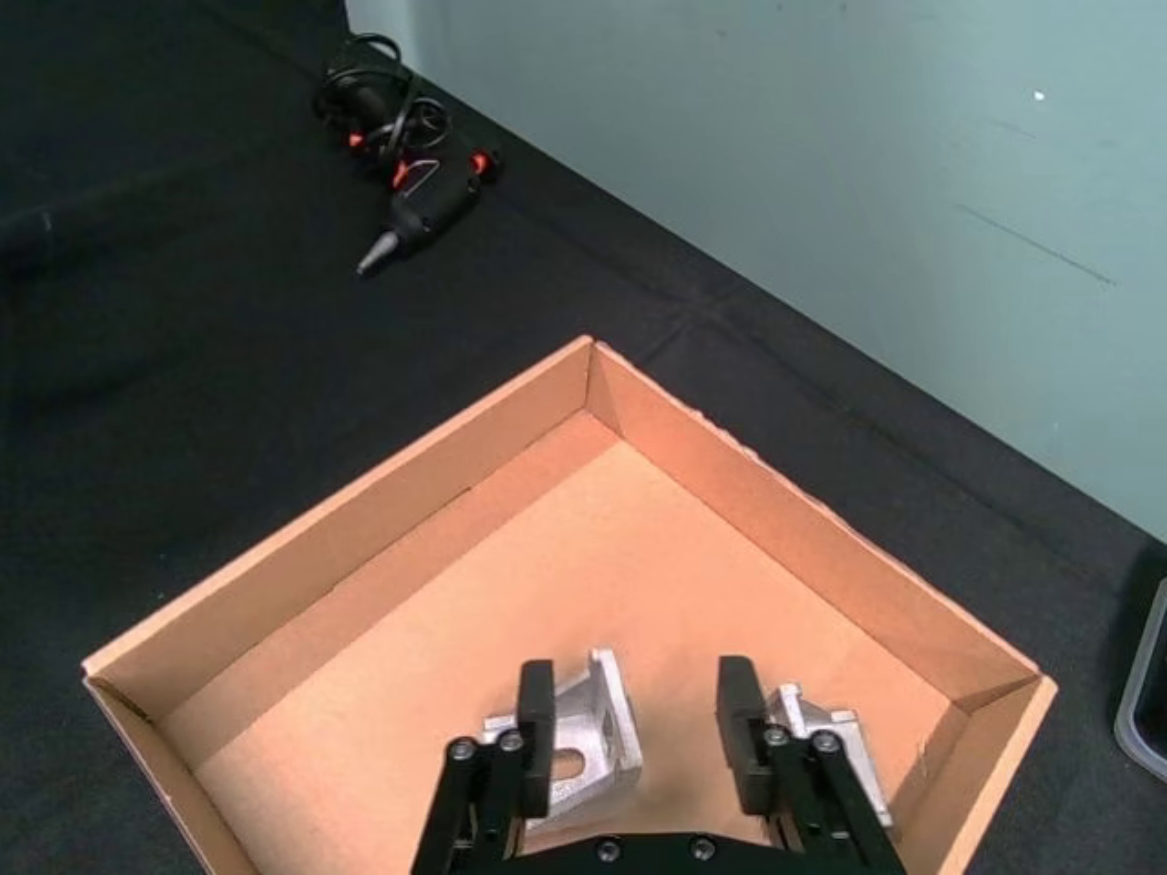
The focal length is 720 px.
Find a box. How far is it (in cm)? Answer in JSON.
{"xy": [577, 514], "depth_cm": 28.4}
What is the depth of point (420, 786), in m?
0.217
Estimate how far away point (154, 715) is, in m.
0.218
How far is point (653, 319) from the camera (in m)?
0.361
